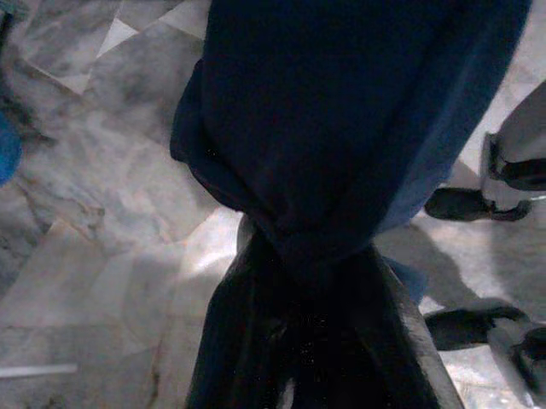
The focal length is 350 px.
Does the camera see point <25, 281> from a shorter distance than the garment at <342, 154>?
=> No
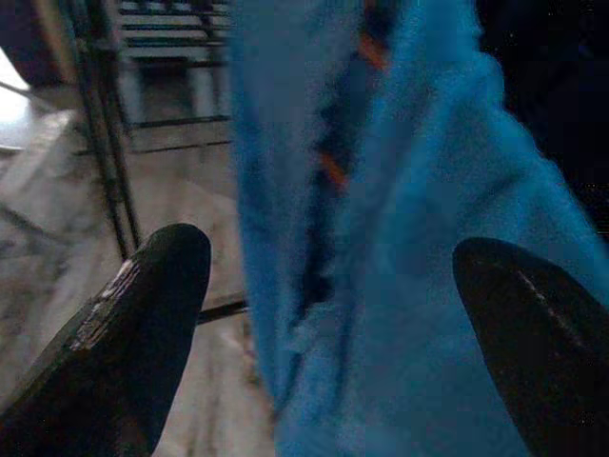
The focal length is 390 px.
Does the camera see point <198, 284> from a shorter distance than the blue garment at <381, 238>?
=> Yes
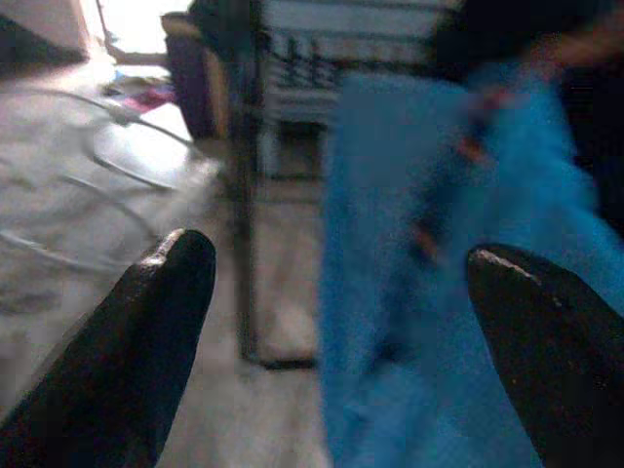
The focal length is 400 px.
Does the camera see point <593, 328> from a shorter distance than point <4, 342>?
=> Yes
